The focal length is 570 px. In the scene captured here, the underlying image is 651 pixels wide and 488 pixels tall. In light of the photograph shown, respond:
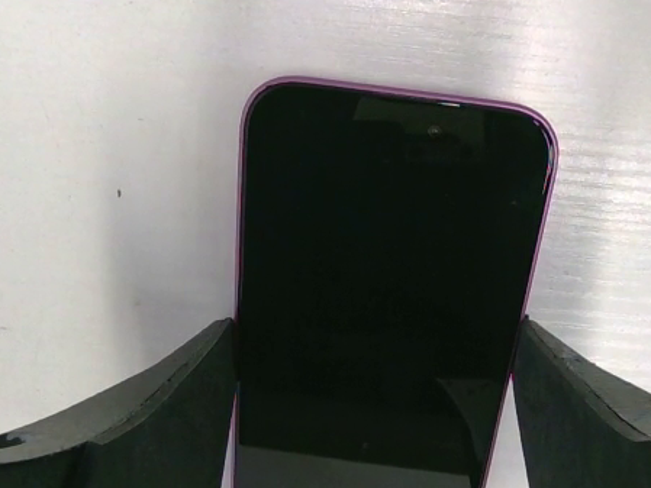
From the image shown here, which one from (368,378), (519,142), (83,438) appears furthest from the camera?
(368,378)

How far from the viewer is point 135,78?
0.129 meters

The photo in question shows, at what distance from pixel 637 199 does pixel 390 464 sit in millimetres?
95

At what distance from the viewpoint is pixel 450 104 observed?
0.395 feet

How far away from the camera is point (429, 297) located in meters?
0.135

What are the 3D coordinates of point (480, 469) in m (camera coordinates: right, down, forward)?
(0.043, 0.063, 0.153)

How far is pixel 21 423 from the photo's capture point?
166 mm

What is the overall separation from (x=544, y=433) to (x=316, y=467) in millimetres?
69

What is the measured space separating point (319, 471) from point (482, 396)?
51 millimetres

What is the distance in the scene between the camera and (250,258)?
0.451 feet

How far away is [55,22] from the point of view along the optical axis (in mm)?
127

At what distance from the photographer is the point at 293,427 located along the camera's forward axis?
0.506 ft

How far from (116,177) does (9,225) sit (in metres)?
0.031

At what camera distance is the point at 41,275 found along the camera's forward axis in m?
0.148

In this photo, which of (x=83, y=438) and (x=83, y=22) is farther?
(x=83, y=22)

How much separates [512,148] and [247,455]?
4.24 inches

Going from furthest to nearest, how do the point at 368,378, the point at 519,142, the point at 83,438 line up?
the point at 368,378 → the point at 519,142 → the point at 83,438

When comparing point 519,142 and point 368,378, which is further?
point 368,378

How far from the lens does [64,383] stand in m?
0.160

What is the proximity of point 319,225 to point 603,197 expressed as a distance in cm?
6.6

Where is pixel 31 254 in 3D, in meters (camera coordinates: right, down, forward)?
(-0.072, 0.003, 0.147)

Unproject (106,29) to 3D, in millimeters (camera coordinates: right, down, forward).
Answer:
(-46, -45, 126)

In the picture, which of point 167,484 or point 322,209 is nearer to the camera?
point 167,484
